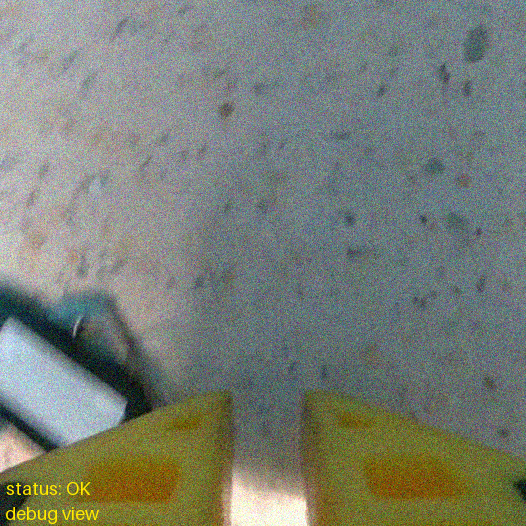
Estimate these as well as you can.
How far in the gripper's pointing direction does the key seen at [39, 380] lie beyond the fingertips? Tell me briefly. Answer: About 0.017m.
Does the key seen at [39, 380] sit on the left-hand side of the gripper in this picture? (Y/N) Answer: Y.
